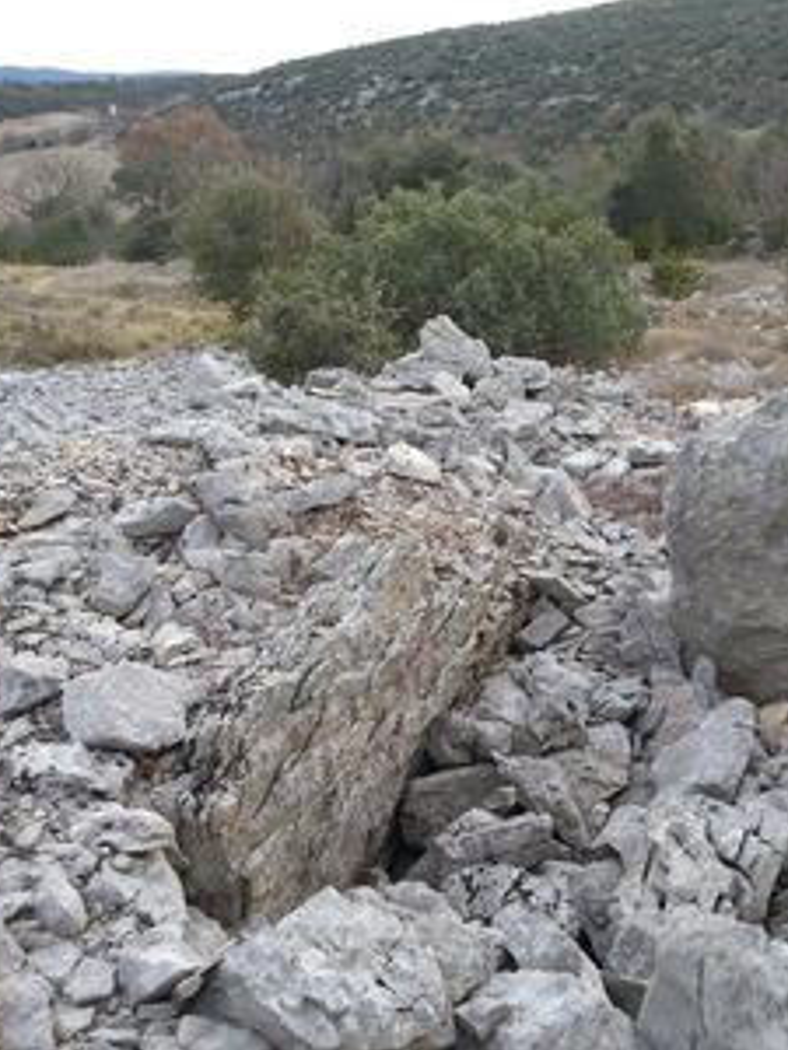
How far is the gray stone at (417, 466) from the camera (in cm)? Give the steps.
Endpoints: (385, 452), (442, 478)
True size ≈ 31.1 cm
Size in pixels = sqrt((442 - 385)^2 + (478 - 452)^2) = 63 px
Focal length ≈ 1200 px
Distance from the camera = focal length * true size / size in pixels = 1200 * 31.1 / 63 = 592.4 cm
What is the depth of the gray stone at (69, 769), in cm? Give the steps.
Endpoints: (9, 756), (129, 777)
True size ≈ 35.2 cm
Size in pixels = sqrt((129 - 9)^2 + (777 - 756)^2) = 122 px
Distance from the camera = focal length * true size / size in pixels = 1200 * 35.2 / 122 = 346.2 cm
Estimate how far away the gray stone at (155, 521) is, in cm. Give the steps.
Endpoints: (113, 525), (198, 511)
True size ≈ 36.3 cm
Size in pixels = sqrt((198 - 113)^2 + (525 - 511)^2) = 86 px
Distance from the camera = focal length * true size / size in pixels = 1200 * 36.3 / 86 = 506.5 cm
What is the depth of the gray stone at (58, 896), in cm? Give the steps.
Endpoints: (45, 865), (73, 936)
True size ≈ 18.7 cm
Size in pixels = sqrt((73 - 45)^2 + (936 - 865)^2) = 76 px
Distance from the camera = focal length * true size / size in pixels = 1200 * 18.7 / 76 = 295.3 cm
